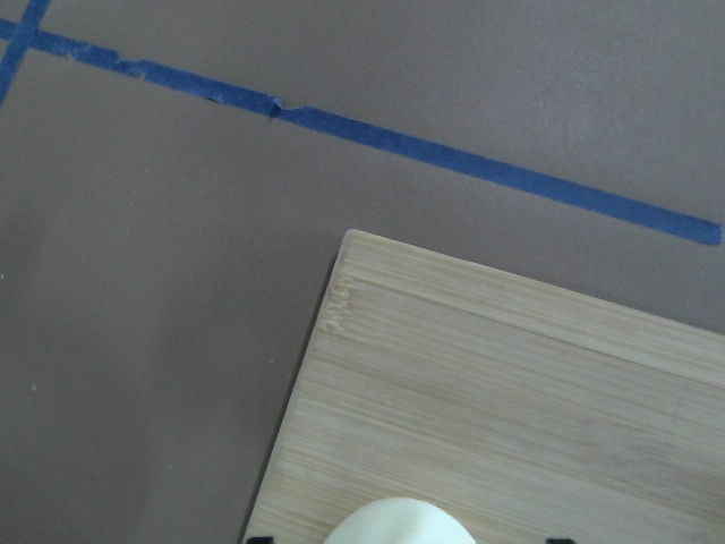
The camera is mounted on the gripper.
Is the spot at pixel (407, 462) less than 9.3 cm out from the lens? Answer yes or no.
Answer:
No.
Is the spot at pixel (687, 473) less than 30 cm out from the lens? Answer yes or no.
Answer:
Yes.
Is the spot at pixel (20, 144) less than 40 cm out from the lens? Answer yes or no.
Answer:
Yes.
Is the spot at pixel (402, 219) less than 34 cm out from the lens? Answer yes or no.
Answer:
Yes.
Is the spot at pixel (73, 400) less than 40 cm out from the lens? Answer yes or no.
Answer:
Yes.
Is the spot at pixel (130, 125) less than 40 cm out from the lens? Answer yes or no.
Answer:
Yes.
